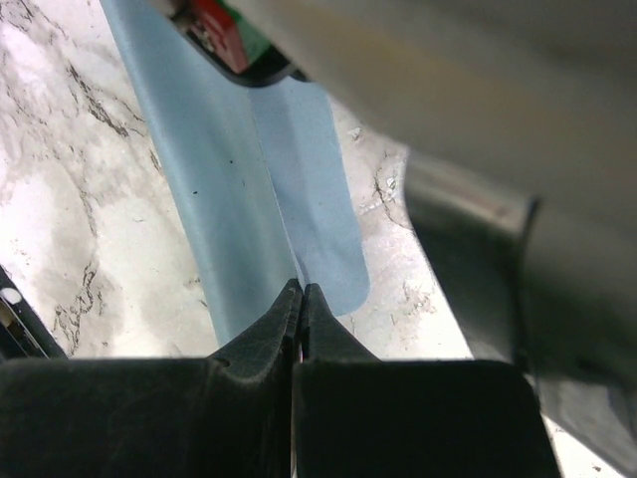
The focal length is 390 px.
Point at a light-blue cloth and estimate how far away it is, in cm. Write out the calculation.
Pixel: (251, 158)
Endpoints: (166, 176), (331, 119)
Span in the image = √((331 - 166)² + (176 - 119)²) = 175 px
True span ≈ 6.6 cm
Depth = focal length × true span / span in the image = 390 × 6.6 / 175 = 14.7 cm
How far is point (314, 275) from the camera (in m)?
0.16
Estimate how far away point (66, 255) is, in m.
0.15
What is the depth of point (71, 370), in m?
0.03
